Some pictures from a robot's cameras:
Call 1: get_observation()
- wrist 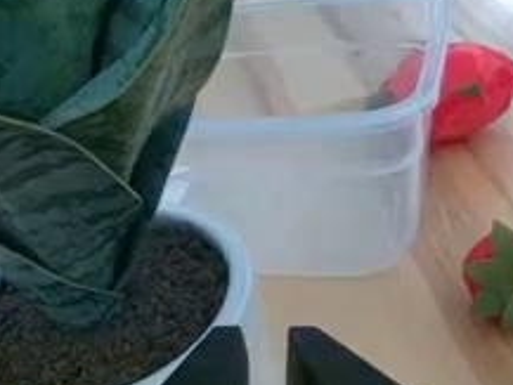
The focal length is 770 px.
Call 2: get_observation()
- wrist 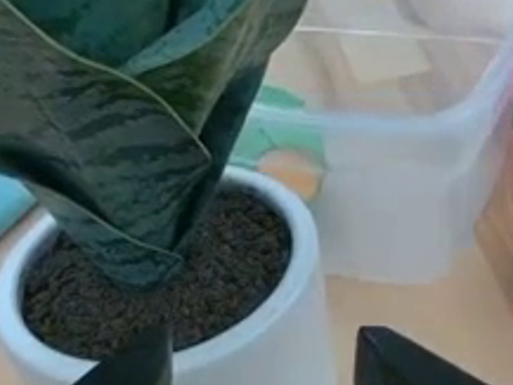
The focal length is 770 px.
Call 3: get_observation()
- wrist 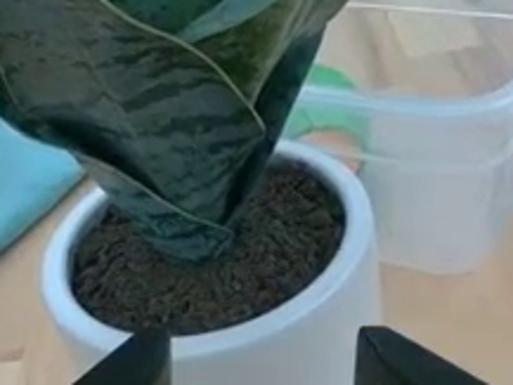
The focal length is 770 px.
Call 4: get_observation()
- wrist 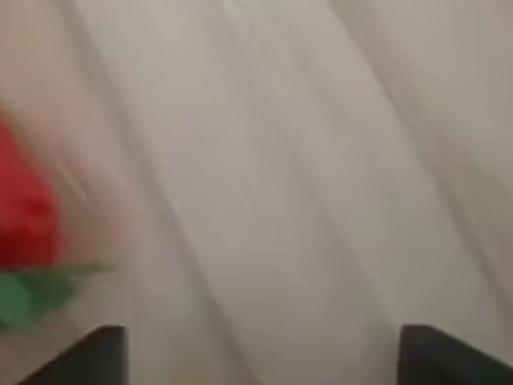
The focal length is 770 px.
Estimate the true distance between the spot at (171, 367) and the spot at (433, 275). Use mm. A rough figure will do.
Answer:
44 millimeters
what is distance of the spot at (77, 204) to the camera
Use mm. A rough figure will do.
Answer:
131 millimeters
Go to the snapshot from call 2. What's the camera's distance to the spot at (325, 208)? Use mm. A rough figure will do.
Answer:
275 millimeters
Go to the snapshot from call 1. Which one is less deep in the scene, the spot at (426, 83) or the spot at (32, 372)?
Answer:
the spot at (32, 372)
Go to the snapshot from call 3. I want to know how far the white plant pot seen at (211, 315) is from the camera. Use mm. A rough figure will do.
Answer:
203 millimeters
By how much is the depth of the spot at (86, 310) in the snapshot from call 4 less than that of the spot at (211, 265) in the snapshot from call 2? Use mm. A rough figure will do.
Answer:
93 millimeters
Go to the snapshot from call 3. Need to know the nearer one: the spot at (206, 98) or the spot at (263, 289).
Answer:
the spot at (206, 98)
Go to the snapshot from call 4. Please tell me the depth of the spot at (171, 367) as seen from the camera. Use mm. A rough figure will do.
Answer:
125 millimeters
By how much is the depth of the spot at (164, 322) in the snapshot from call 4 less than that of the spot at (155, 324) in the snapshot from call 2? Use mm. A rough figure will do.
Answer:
83 millimeters
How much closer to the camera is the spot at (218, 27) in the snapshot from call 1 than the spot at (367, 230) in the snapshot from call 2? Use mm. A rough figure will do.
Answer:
105 millimeters
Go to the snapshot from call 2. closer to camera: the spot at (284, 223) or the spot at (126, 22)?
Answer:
the spot at (126, 22)
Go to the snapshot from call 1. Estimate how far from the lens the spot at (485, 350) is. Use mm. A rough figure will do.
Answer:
278 millimeters
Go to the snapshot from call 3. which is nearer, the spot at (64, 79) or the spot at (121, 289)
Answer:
the spot at (64, 79)
